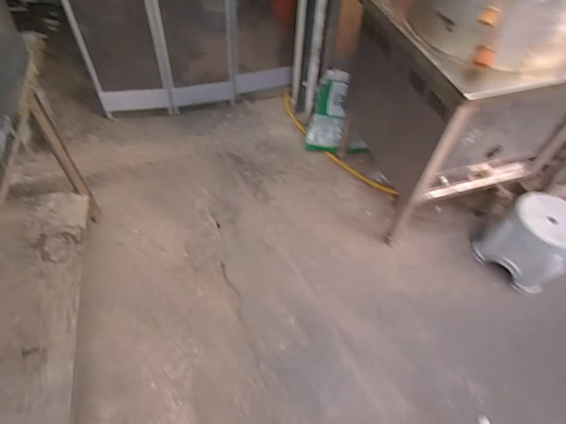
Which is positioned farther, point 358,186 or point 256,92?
point 256,92

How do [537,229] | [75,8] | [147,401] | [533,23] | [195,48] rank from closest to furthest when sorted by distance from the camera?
1. [533,23]
2. [147,401]
3. [537,229]
4. [75,8]
5. [195,48]

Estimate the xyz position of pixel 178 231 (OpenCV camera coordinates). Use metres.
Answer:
(-0.459, 0.086, 1.578)

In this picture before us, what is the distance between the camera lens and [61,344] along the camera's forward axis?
106.6 cm

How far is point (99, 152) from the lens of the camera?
1.79 meters

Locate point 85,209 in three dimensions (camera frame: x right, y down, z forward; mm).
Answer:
(-764, -8, 1387)

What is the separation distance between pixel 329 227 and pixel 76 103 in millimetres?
1572

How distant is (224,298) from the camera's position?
1.39m

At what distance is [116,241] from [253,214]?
0.58 m

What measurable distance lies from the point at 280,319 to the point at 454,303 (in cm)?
66.0

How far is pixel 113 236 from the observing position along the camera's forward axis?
58.18 inches

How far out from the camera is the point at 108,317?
127.5 cm

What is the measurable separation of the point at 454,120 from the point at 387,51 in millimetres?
367

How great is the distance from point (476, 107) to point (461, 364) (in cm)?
86.3

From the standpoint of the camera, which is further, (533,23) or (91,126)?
(91,126)

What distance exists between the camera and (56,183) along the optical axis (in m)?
1.71

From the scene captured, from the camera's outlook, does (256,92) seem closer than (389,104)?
No

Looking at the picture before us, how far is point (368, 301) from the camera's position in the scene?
1403 mm

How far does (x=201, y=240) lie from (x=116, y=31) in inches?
39.02

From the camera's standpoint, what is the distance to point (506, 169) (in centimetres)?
130.5

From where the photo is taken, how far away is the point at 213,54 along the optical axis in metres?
2.16

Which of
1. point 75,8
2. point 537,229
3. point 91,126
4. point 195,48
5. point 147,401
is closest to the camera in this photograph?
point 147,401

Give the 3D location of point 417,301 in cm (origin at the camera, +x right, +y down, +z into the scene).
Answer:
(51.7, 34.7, 138.3)
